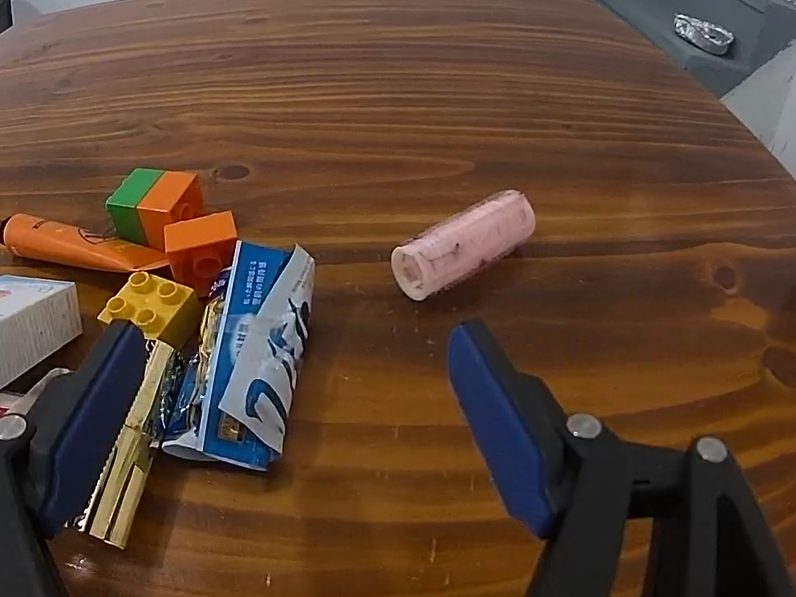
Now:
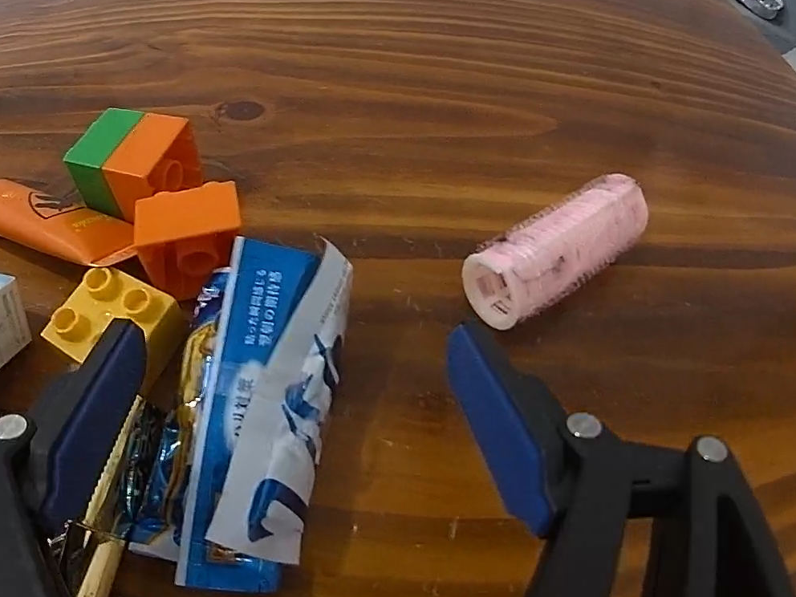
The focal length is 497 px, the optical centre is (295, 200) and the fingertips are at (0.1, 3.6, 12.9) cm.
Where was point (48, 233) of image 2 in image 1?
[96, 254]
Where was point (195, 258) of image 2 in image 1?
[206, 264]
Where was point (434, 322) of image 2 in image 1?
[374, 301]
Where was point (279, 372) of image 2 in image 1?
[266, 318]
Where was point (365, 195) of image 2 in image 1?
[324, 224]
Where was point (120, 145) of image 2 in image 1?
[149, 192]
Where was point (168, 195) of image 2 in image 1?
[186, 222]
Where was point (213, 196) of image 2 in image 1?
[218, 221]
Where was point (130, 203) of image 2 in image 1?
[158, 229]
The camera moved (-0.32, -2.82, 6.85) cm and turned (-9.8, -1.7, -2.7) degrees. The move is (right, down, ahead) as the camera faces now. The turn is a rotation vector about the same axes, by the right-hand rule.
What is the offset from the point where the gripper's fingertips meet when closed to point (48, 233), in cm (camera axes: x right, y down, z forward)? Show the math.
Match in image 1: (96, 254)
Lens distortion: noticeable, but triangulation still works here
Corrected for the turn = (96, 254) rotated by (9.8, 1.7, 2.7) degrees = (113, 160)
Disparity in y = 160 - 233 = -73 px
Pixels from centre = 160 - 200 = -40 px
Depth = (focal length × move down - pixels from centre × move ahead) / disparity = (497 × (-2.82) - (-40) × 6.85) / (-73) = (-1401.54 - (-274)) / (-73) = -1127.54 / (-73) = 15.4 cm
Right of the camera ≈ -8.4 cm
Down from the camera ≈ 1.1 cm
Offset = (right, down, depth) - fingertips = (-8.4, 1.1, 15.4) - (0.1, 3.6, 12.9) = (-8.5, -2.5, 2.5) cm
Between the fingers? no
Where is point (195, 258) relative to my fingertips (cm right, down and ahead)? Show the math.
Match in image 1: (206, 264)
Lens distortion: small
Corrected for the turn = (206, 264) rotated by (9.8, 1.7, 2.7) degrees = (221, 175)
Disparity in y = 175 - 258 = -83 px
Pixels from centre = 175 - 200 = -25 px
Depth = (focal length × move down - pixels from centre × move ahead) / disparity = (497 × (-2.82) - (-25) × 6.85) / (-83) = (-1401.54 - (-171.25)) / (-83) = -1230.29 / (-83) = 14.8 cm
Right of the camera = (x - centre x) × depth / focal length = (195 - 295) × 14.8 / 497 = -3.0 cm
Down from the camera = (y - centre y) × depth / focal length = (258 - 200) × 14.8 / 497 = 1.7 cm
Offset = (right, down, depth) - fingertips = (-3.0, 1.7, 14.8) - (0.1, 3.6, 12.9) = (-3.1, -1.9, 1.9) cm
Between the fingers? no
